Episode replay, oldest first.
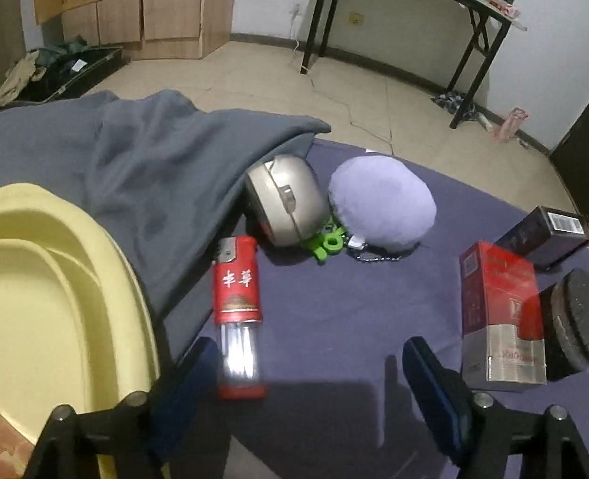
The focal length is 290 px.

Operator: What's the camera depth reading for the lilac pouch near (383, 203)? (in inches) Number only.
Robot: 5.9
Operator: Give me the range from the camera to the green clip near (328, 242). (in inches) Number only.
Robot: 6.7
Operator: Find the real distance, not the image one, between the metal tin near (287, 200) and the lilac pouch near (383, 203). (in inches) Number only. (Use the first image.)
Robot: 2.1
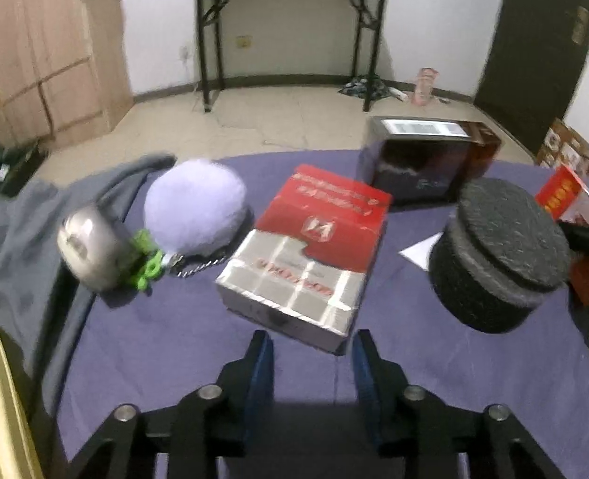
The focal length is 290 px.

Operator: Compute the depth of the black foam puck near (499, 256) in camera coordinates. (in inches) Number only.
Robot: 3.7
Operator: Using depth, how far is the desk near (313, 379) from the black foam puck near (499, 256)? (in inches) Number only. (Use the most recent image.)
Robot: 3.8
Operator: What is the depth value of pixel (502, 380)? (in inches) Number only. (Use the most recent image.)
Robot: 4.2
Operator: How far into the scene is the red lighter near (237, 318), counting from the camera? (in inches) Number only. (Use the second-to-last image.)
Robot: 5.5
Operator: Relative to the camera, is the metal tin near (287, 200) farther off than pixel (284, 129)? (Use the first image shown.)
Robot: no
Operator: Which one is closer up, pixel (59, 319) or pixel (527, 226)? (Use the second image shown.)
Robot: pixel (527, 226)
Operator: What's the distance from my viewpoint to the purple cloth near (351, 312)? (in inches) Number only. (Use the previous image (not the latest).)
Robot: 6.0
